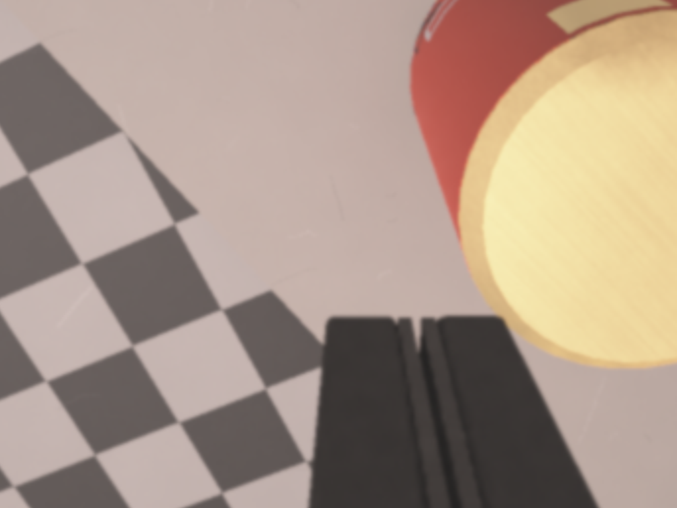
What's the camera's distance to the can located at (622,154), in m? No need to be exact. About 0.18 m.
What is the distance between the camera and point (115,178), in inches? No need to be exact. About 12 in.
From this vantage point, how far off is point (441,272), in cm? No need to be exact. About 31 cm.
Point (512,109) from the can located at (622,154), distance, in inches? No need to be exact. About 1 in.
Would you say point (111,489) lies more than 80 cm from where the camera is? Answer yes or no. No.
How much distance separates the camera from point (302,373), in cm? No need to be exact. About 33 cm.
